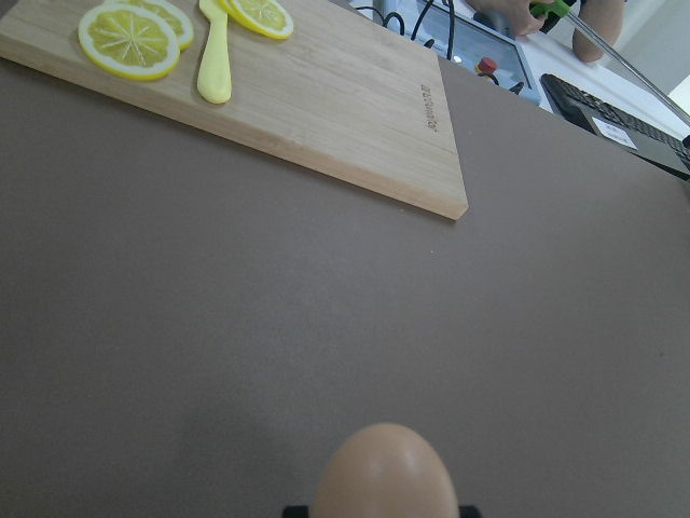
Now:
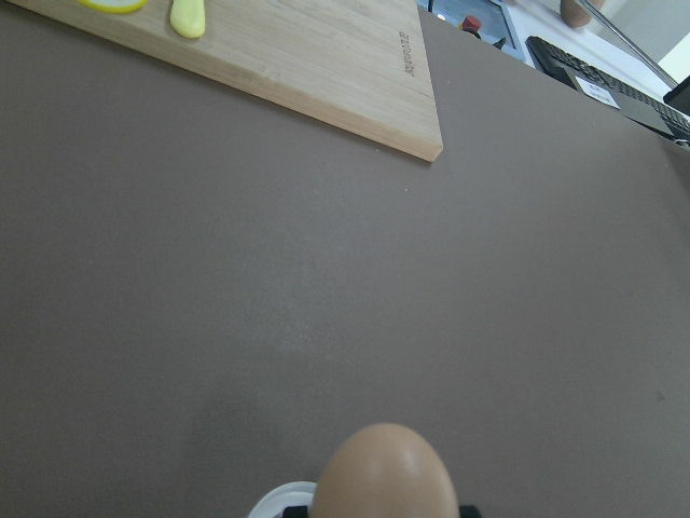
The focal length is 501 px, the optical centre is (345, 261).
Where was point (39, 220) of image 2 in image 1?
[65, 307]
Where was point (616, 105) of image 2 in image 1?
[633, 145]
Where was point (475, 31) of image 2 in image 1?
[492, 74]
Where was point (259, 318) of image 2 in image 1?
[288, 405]
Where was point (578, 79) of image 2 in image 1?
[594, 119]
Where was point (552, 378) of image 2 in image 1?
[588, 456]
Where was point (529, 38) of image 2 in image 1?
[544, 76]
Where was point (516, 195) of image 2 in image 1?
[542, 252]
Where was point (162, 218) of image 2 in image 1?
[189, 297]
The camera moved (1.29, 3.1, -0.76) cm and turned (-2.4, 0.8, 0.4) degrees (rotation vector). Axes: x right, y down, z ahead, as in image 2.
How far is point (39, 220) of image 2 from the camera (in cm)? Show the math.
In image 1: (65, 307)
Lens distortion: small
With the camera's turn undone = (65, 307) rotated by (2.4, -0.8, -0.4) degrees = (57, 288)
Disparity in y = 288 - 220 = 68 px
Pixels from centre = 288 - 261 = 27 px
Depth = (focal length * move down - pixels from centre * move ahead) / disparity = (501 * 3.1 - 27 * (-0.76)) / 68 = (1553.1 - (-20.52)) / 68 = 1573.62 / 68 = 23.1 cm
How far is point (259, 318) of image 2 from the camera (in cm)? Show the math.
In image 1: (288, 405)
Lens distortion: small
With the camera's turn undone = (288, 405) rotated by (2.4, -0.8, -0.4) degrees = (282, 383)
Disparity in y = 383 - 318 = 65 px
Pixels from centre = 383 - 261 = 122 px
Depth = (focal length * move down - pixels from centre * move ahead) / disparity = (501 * 3.1 - 122 * (-0.76)) / 65 = (1553.1 - (-92.72)) / 65 = 1645.82 / 65 = 25.3 cm
